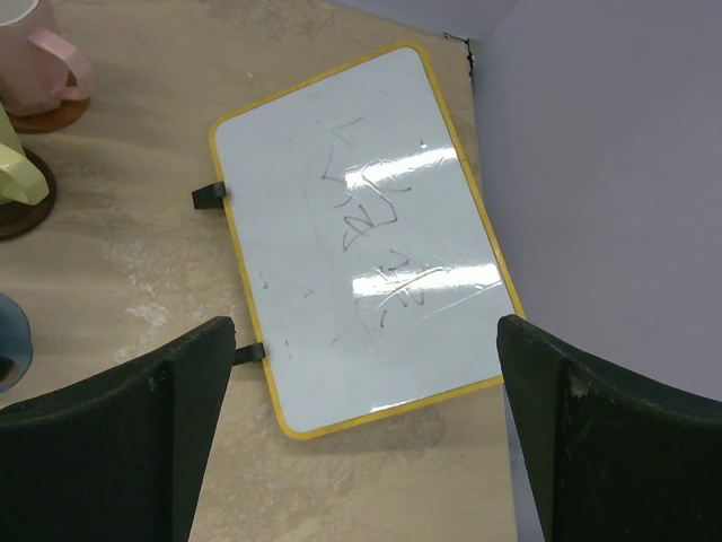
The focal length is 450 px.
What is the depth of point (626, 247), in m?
0.386
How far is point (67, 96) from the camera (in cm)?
35.5
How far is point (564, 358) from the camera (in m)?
0.102
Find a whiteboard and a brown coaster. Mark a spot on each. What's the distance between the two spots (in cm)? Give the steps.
Whiteboard: at (379, 293), depth ≈ 35.9 cm
Brown coaster: at (18, 217), depth ≈ 35.3 cm
Offset across the image ≈ 29.8 cm
Depth offset = 35.9 − 35.3 = 0.6 cm
Total distance = √(offset across the image² + depth offset²) = √(29.8² + 0.6²) = 29.8 cm
